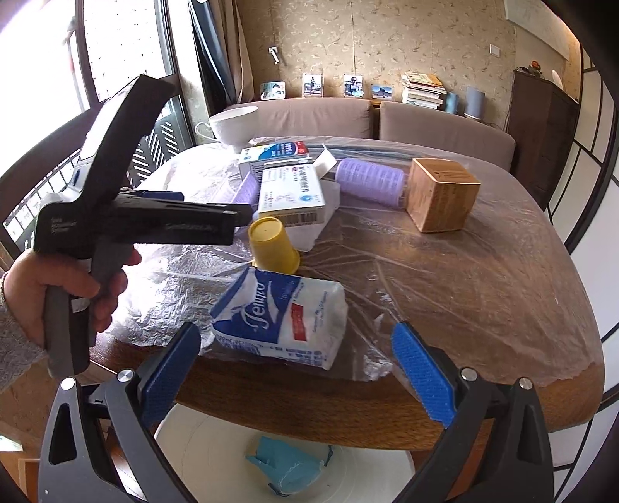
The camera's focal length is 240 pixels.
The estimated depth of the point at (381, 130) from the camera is 117.9 cm.
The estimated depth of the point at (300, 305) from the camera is 13.4 cm.
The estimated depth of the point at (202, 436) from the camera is 23.0 cm.
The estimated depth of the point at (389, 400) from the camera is 11.4 cm.
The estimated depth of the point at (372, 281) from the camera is 17.2 cm.
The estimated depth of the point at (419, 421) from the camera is 10.2 cm.
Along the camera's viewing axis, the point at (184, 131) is 131.2 cm out.
